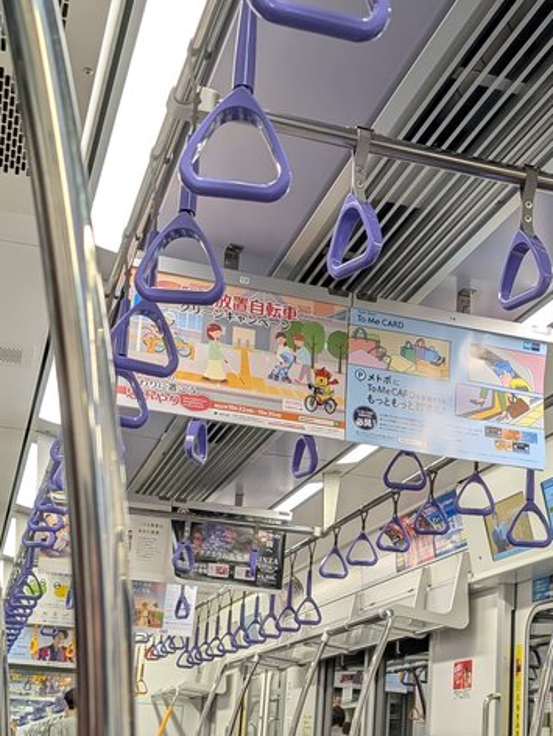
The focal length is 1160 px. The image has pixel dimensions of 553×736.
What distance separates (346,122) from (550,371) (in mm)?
2786

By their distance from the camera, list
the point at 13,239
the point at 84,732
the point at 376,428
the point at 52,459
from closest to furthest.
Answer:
the point at 84,732, the point at 376,428, the point at 13,239, the point at 52,459

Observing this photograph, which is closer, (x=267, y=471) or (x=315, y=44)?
(x=315, y=44)

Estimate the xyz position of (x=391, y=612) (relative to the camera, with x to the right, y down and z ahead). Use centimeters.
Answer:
(70, 147, 685)

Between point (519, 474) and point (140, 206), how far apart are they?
409 centimetres

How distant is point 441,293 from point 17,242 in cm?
187

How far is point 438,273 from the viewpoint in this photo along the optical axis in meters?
4.45

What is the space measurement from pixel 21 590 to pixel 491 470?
4775mm

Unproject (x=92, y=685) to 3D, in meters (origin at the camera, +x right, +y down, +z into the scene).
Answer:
(-0.11, 0.19, 0.68)

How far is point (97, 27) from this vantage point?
3.73 meters

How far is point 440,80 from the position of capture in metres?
3.37

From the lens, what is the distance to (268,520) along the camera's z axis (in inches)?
324

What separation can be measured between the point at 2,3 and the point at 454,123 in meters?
2.93

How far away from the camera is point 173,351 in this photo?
3.00 metres

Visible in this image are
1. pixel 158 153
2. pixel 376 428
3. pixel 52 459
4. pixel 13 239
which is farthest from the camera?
pixel 52 459

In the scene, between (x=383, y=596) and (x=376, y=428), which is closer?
(x=376, y=428)

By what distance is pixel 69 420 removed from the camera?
27.7 inches

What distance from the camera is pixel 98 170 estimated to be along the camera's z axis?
13.4ft

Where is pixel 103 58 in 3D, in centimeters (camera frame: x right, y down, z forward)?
(-50, -89, 355)

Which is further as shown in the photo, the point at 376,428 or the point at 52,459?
the point at 52,459

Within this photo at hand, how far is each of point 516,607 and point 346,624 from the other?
4.05 ft

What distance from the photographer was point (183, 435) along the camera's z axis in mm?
7105

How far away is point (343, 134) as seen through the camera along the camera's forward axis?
308 cm
